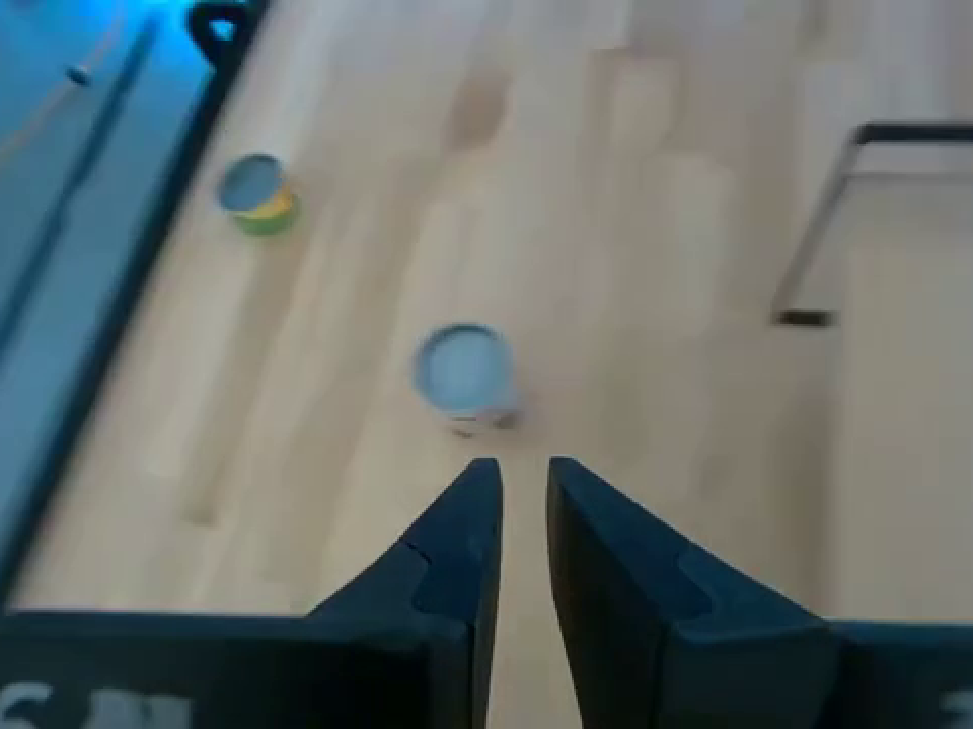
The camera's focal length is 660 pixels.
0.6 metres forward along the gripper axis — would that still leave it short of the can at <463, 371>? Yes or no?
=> No.
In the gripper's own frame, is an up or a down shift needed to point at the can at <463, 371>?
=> Down.
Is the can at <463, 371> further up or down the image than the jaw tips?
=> Up.
